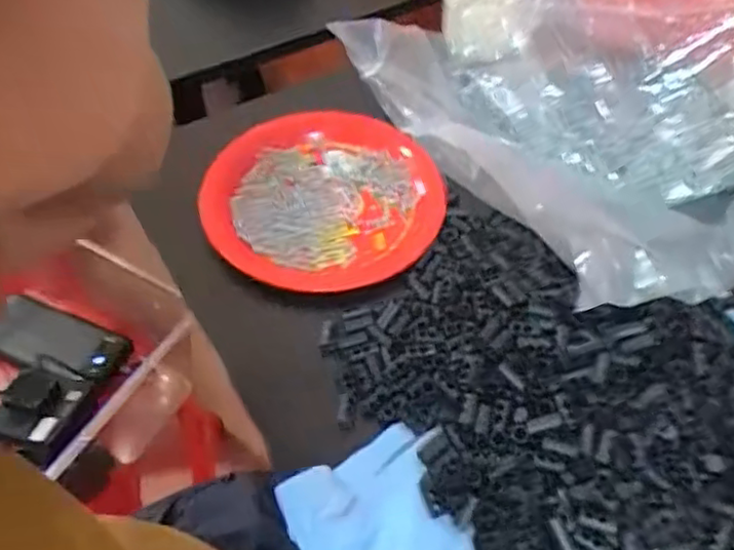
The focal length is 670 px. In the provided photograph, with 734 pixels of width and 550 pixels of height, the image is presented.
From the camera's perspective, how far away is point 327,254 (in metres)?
0.46

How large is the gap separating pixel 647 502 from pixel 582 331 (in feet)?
0.32

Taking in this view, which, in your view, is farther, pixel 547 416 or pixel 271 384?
pixel 271 384

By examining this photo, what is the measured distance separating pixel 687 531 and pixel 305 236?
0.29m

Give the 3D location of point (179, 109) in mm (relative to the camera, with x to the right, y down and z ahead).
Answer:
(-179, -158, 641)

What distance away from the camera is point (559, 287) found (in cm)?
41.5

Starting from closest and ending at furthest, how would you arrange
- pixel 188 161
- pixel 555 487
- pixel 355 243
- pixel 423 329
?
pixel 555 487 < pixel 423 329 < pixel 355 243 < pixel 188 161

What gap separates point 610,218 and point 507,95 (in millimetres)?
115

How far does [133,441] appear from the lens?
711mm

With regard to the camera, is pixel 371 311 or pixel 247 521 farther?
pixel 247 521

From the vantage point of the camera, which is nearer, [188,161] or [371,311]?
[371,311]

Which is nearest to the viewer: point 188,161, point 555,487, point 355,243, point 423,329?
point 555,487

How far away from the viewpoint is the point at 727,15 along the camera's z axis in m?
0.46

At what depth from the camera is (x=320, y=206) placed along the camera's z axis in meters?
0.48

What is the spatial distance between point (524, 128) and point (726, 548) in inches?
11.75

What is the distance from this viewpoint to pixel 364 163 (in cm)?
51.8

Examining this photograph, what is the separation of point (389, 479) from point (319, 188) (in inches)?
8.95

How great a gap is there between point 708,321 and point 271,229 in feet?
0.93

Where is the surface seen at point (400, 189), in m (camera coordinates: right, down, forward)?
(0.025, -0.063, 0.499)

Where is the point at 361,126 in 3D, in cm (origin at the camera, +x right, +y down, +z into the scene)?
(-0.4, -11.7, 53.2)

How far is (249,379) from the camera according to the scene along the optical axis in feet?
1.63

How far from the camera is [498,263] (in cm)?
44.1

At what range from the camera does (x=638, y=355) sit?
38.4 cm
